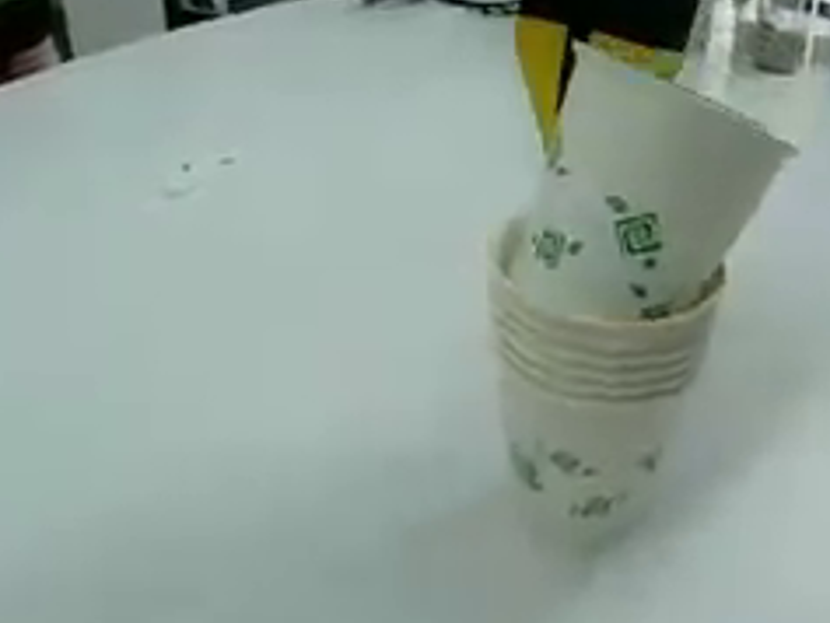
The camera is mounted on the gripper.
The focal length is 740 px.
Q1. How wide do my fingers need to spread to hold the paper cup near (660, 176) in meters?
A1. Maybe 0.056 m.

